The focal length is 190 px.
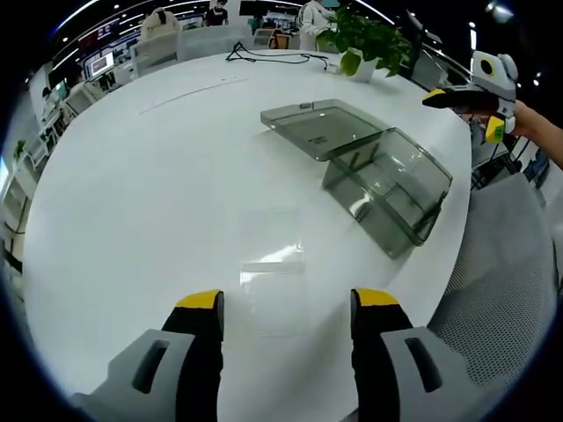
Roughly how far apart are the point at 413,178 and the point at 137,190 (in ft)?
1.23

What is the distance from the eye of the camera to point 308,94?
13.84 inches

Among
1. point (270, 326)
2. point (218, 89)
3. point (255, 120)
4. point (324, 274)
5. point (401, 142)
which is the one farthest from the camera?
point (218, 89)

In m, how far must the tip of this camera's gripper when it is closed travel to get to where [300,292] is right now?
0.02

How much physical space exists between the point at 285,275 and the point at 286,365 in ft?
0.24

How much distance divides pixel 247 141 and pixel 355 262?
19.3 centimetres

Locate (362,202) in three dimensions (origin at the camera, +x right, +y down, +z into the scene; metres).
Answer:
(0.068, -0.007, 0.153)

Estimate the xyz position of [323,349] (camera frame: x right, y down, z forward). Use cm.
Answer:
(2.8, 10.5, 10.8)

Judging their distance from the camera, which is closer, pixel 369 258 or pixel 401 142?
pixel 369 258

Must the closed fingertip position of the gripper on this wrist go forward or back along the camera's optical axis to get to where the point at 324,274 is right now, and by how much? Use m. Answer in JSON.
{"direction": "forward", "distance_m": 0.028}

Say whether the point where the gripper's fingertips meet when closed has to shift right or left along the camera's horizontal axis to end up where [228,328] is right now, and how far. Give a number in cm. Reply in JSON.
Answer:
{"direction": "left", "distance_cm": 4.5}

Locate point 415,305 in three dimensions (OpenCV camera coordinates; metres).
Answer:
(0.126, 0.093, 0.129)

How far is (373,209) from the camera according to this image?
146 millimetres

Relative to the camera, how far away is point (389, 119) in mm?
347

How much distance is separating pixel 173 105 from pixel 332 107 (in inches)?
12.46

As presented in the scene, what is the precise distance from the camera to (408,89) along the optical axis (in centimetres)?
76.4

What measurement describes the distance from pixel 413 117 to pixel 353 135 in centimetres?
39.5

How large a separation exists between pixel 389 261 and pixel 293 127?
18.4 centimetres

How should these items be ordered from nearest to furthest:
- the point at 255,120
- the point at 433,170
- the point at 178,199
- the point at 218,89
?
1. the point at 178,199
2. the point at 433,170
3. the point at 255,120
4. the point at 218,89

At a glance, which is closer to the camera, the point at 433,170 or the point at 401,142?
the point at 433,170

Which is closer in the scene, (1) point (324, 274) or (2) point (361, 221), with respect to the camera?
(1) point (324, 274)

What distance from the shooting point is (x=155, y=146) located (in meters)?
0.21

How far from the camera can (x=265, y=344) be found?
10.8cm

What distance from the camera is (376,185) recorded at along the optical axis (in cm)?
20.7

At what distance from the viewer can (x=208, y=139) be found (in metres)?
0.23

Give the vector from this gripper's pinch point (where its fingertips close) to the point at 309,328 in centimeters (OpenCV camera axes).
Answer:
(1.4, 3.0, 0.2)

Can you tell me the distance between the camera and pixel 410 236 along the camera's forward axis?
0.12 m
